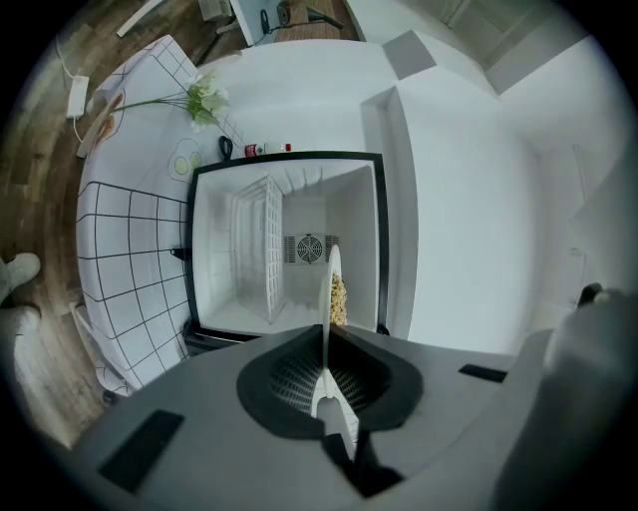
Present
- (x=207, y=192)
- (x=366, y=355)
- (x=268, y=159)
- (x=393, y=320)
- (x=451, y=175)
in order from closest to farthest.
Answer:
1. (x=366, y=355)
2. (x=268, y=159)
3. (x=207, y=192)
4. (x=451, y=175)
5. (x=393, y=320)

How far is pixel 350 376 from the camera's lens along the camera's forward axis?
0.076 meters

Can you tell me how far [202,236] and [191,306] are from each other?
175mm

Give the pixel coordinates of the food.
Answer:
(339,300)

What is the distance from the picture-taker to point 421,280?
0.518m

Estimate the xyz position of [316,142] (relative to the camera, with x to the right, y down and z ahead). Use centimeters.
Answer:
(-1.6, -50.8, 59.7)

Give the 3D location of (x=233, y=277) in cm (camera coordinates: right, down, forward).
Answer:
(-27.8, 8.0, 44.3)

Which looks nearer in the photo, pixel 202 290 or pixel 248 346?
pixel 248 346

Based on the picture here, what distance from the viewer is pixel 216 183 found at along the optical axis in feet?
1.024

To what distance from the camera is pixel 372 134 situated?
599mm

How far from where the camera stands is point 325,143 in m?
0.598

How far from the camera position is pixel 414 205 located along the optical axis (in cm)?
51.6

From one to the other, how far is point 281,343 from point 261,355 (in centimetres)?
1.5

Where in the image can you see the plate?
(332, 267)

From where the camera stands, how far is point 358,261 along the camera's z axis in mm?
373

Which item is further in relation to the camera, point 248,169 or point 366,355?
point 248,169

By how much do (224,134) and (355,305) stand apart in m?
0.708

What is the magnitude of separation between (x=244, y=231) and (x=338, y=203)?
326 mm

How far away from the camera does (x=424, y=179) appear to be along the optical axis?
48.0 centimetres
